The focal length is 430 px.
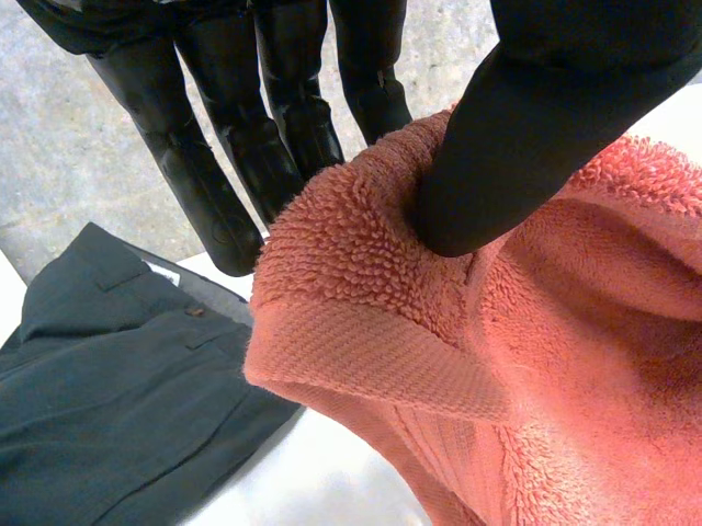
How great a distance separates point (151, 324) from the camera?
1.286 feet

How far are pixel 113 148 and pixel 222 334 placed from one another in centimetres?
39.7

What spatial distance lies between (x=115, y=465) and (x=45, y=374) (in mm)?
103

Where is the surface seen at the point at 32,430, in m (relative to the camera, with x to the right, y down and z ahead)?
(-0.195, 0.100, 0.260)

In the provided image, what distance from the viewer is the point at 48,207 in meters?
0.620

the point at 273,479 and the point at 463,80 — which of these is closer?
the point at 273,479

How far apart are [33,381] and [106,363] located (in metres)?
0.048

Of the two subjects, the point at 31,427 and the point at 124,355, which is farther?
the point at 124,355

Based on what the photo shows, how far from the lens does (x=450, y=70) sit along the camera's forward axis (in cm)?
69.6

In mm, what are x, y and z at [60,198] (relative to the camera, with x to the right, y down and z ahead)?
(-423, -99, 620)

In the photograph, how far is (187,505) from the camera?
244 mm

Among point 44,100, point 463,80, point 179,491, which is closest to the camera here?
point 179,491

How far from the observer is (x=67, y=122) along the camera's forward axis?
0.587m

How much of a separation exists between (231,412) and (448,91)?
2.026ft

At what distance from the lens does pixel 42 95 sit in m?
0.569

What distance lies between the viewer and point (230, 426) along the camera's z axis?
284 millimetres

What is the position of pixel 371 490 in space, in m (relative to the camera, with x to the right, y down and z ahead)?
(0.011, 0.125, 0.239)

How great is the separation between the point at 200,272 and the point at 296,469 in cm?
43.1

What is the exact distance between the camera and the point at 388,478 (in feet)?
0.797

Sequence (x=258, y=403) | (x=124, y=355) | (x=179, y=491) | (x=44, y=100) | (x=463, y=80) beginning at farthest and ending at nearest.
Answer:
(x=463, y=80), (x=44, y=100), (x=124, y=355), (x=258, y=403), (x=179, y=491)

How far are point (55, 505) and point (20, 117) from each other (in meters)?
0.556

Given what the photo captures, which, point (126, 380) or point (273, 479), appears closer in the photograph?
point (273, 479)

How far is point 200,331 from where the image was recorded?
0.387m
